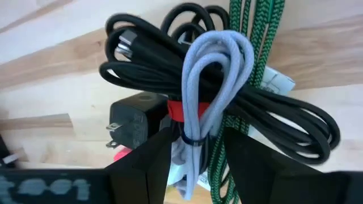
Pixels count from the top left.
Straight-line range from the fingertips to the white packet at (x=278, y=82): 6 cm.
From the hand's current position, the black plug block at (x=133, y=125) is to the left.
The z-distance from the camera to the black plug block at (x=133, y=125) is 12 cm.
